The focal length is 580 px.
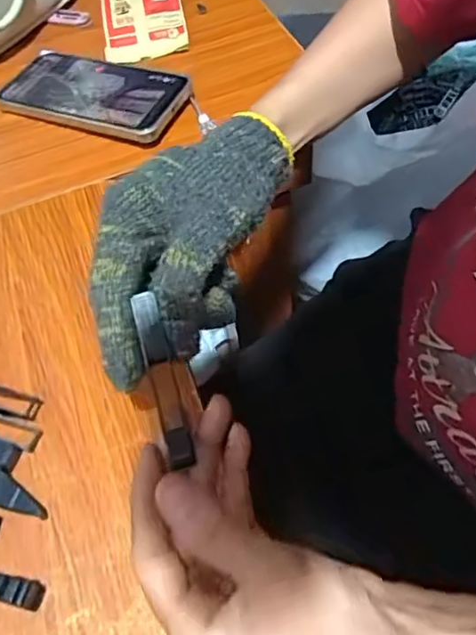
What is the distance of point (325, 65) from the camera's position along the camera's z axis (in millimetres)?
310

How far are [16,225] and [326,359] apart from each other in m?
0.249

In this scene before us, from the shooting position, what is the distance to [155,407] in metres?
0.345

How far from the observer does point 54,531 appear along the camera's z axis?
1.049ft

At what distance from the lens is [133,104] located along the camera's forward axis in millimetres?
453

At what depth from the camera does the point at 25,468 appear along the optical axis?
33.4 centimetres

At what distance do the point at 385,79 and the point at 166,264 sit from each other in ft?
0.587

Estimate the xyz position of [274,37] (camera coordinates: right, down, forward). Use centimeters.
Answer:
(3.5, -27.1, 51.1)

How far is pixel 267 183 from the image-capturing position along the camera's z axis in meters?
0.294

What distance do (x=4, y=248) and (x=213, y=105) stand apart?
209 millimetres

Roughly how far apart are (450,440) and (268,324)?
459 mm

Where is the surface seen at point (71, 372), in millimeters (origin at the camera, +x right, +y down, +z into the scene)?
(-100, 28, 360)

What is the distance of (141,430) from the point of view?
0.340 m

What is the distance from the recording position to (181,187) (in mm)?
278

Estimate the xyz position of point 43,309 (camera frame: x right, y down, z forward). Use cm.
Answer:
(-12.7, -0.9, 38.2)

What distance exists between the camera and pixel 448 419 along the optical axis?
0.303 m

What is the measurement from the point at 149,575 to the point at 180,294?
11.3 centimetres

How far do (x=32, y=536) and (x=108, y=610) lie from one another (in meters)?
0.053
